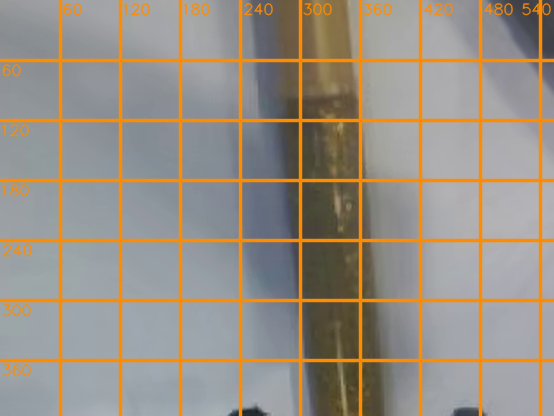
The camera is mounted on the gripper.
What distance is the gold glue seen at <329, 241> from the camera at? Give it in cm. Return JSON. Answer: {"result_cm": 14.8}
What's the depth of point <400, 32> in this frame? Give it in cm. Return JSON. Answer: {"result_cm": 14.9}
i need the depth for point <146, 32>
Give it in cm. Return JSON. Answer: {"result_cm": 14.7}
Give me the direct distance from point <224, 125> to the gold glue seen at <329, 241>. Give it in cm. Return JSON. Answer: {"result_cm": 2.7}
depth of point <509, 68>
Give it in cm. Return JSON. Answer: {"result_cm": 15.1}
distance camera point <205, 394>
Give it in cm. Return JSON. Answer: {"result_cm": 16.1}
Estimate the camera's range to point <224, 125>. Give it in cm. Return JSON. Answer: {"result_cm": 15.1}
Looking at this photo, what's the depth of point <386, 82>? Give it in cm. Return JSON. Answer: {"result_cm": 15.1}
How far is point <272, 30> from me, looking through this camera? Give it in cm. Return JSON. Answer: {"result_cm": 14.8}
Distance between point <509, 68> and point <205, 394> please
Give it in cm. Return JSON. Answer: {"result_cm": 8.2}
